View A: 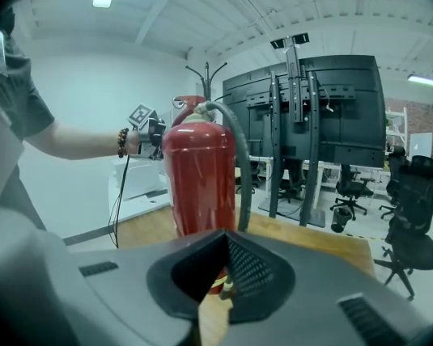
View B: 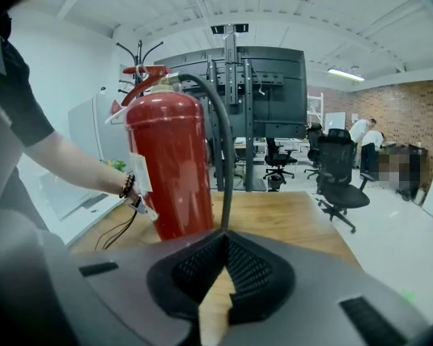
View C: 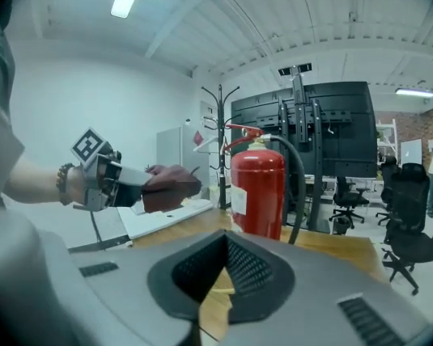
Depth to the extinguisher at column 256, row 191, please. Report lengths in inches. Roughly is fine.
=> 9
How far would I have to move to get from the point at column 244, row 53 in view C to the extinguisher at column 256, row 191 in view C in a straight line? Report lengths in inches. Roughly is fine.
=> 98
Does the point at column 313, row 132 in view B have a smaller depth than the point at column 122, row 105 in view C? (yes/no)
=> No.
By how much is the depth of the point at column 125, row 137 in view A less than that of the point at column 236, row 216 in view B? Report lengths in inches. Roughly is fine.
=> 7
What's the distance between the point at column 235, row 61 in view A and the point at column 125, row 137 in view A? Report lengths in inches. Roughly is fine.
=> 113
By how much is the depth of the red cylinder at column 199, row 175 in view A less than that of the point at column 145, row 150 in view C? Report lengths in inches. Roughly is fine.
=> 55
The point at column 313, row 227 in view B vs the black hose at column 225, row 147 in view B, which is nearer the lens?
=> black hose at column 225, row 147 in view B
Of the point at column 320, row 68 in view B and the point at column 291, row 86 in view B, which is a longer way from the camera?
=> point at column 320, row 68 in view B
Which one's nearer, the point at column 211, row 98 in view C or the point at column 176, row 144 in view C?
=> point at column 176, row 144 in view C
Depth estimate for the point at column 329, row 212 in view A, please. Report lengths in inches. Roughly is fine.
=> 58
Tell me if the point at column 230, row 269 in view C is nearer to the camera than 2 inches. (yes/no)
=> No.
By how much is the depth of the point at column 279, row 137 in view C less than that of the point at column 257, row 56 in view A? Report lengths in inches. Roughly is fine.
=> 61
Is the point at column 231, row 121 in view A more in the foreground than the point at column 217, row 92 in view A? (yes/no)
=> Yes.
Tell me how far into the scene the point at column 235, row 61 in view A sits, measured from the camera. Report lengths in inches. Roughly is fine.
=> 77
